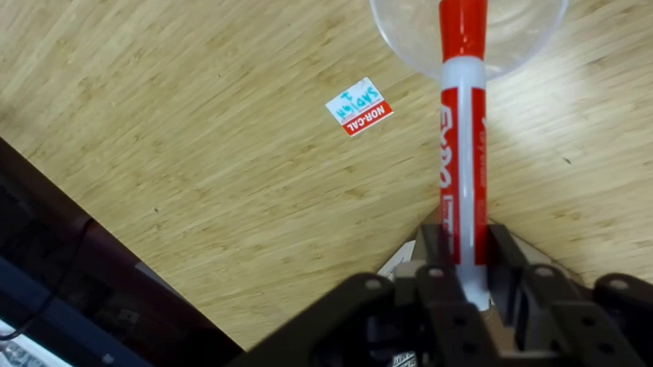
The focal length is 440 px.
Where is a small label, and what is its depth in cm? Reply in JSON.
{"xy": [358, 108], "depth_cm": 38.3}
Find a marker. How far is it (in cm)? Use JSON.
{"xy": [463, 5], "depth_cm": 16.0}
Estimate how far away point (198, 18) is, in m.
0.368
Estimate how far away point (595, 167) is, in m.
0.363
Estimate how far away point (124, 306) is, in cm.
113.0
